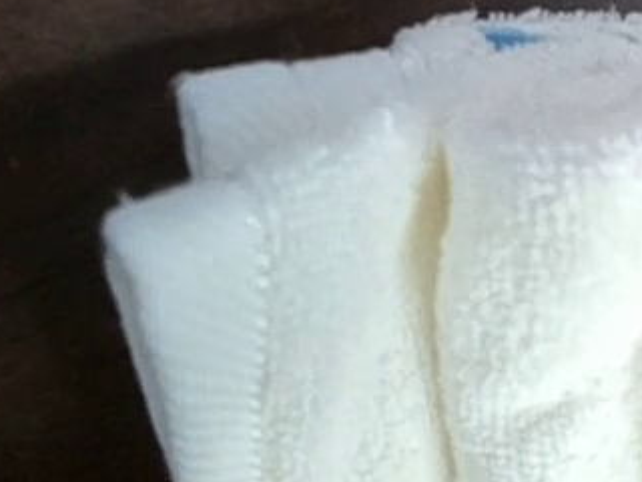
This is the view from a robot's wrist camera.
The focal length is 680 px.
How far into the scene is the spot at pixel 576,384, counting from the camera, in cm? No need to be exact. It's 8 cm away.
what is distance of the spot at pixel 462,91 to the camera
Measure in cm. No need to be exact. 8 cm from the camera.
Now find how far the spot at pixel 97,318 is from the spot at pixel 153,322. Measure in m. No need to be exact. Close to 0.02 m.
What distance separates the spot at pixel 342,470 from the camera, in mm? It's about 82 mm away.
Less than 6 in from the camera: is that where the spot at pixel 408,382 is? yes
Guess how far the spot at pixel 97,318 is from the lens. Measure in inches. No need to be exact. Looks like 3 in.
